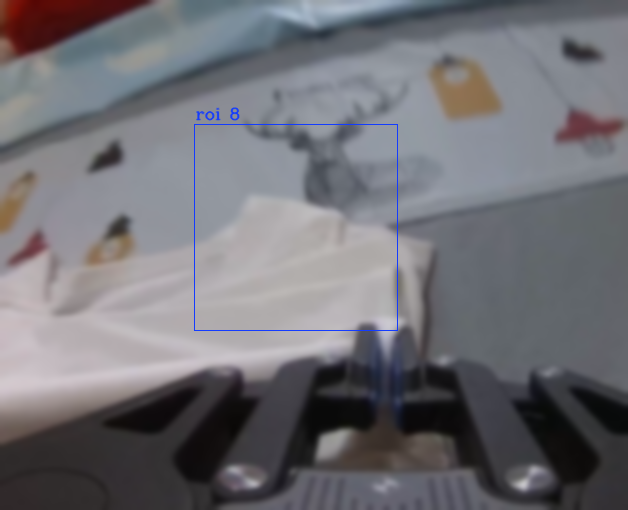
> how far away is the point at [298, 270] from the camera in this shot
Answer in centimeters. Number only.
36.3
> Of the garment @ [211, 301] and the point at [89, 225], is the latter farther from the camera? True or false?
True
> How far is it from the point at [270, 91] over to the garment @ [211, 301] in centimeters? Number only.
33.6
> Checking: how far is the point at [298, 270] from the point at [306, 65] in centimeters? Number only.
37.5
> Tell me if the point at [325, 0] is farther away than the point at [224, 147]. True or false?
True
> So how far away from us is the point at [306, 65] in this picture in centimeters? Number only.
62.5
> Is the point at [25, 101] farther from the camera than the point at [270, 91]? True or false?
True
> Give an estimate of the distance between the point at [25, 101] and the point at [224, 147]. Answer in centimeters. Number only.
56.9
